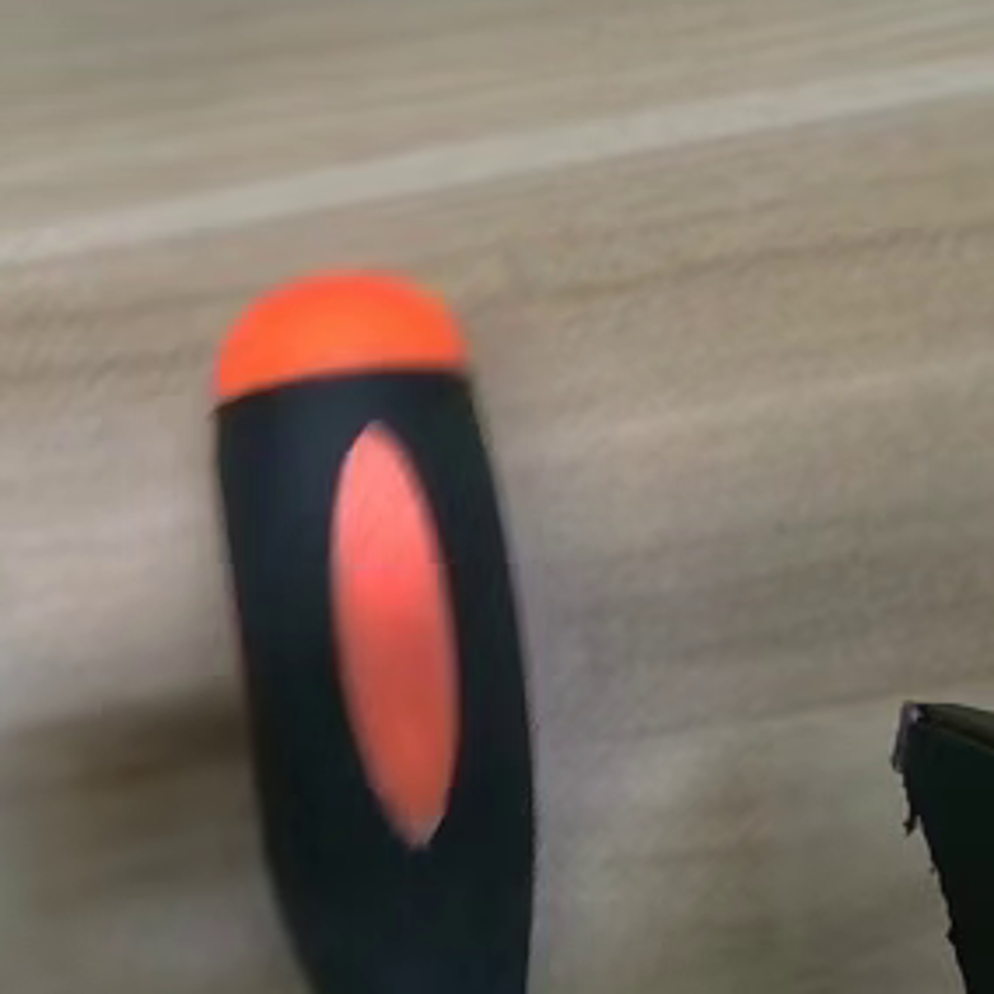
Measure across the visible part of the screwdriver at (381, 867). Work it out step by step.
Actual span: about 2.3 cm
Endpoints: (274, 881), (534, 849)
Span in the image = sqrt((534 - 274)^2 + (881 - 849)^2) = 262 px
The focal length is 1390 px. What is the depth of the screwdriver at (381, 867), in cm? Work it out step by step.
Depth = focal length * actual span / span in the image = 1390 * 2.3 / 262 = 12.2 cm
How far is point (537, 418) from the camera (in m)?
0.14
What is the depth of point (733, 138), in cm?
14.6
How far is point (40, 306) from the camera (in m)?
0.14
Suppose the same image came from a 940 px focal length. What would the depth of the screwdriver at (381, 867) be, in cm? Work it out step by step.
Depth = focal length * actual span / span in the image = 940 * 2.3 / 262 = 8.3 cm
